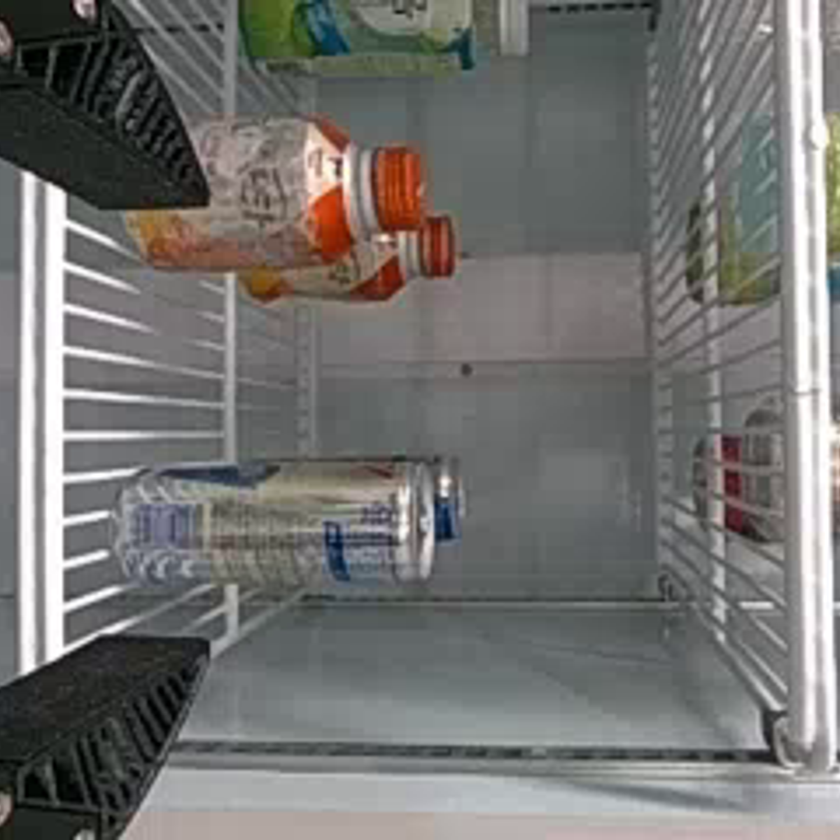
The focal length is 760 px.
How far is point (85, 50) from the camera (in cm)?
13.9
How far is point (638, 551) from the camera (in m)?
0.594
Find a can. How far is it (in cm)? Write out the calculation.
Location: (260, 523)
Endpoints: (274, 463), (274, 586)
Size in pixels = 586 - 463 = 123 px
Actual size ≈ 5.3 cm
Depth = focal length · actual size / size in pixels = 760 · 5.3 / 123 = 32.7 cm
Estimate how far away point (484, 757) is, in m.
0.305
